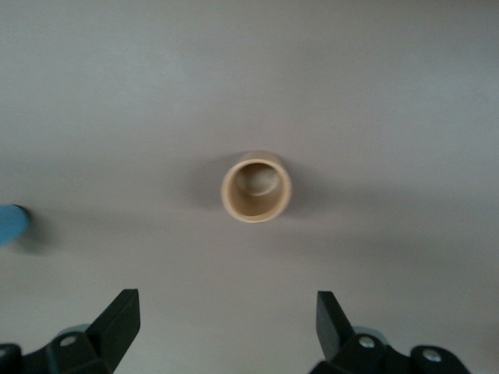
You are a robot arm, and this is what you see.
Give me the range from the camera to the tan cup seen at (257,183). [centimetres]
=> It's 49cm away.
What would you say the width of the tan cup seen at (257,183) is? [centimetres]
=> It's about 11cm across.
